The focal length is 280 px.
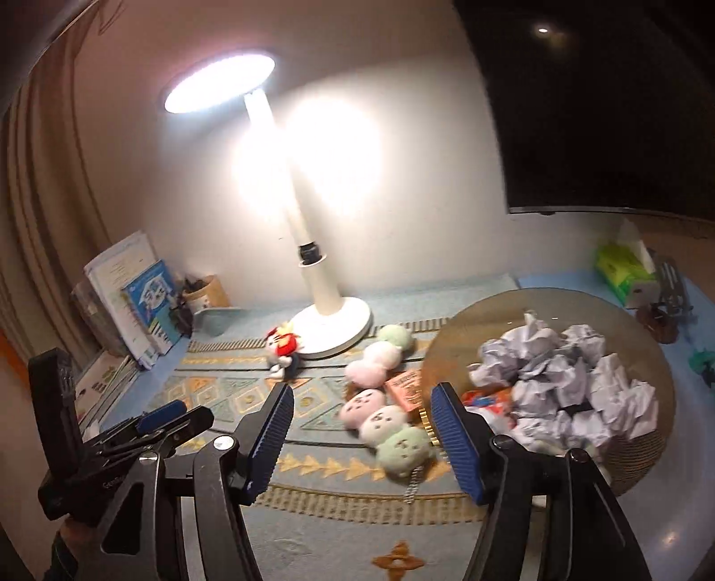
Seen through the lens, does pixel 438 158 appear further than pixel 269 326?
No

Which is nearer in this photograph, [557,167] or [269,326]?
[557,167]

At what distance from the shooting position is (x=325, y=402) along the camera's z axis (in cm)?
33.5

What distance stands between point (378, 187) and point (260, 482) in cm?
43.4

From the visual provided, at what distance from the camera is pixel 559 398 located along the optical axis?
0.198m

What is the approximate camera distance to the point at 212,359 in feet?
1.609

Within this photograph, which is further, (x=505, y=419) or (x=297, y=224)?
(x=297, y=224)

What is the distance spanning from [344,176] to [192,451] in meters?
0.480

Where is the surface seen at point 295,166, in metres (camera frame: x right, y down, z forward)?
(-0.110, -0.256, 0.409)

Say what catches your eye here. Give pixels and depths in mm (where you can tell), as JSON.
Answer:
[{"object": "dango plush string", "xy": [380, 358]}, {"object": "brown ribbed bowl", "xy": [452, 349], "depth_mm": 286}, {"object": "Hello Kitty plush", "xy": [284, 347], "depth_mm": 377}, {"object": "green tissue box", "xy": [624, 273]}, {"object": "white desk lamp", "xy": [331, 313], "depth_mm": 476}, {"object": "orange card", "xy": [405, 389], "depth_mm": 296}]

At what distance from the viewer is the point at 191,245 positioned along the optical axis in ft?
1.769

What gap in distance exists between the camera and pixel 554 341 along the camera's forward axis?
0.239m

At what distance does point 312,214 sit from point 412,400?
0.350 metres

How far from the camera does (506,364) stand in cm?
24.6

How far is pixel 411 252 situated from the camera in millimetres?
464

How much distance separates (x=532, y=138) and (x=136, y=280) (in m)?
0.788

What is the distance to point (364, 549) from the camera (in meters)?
0.173

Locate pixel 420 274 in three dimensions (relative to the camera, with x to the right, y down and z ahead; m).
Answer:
(0.107, -0.076, 0.482)
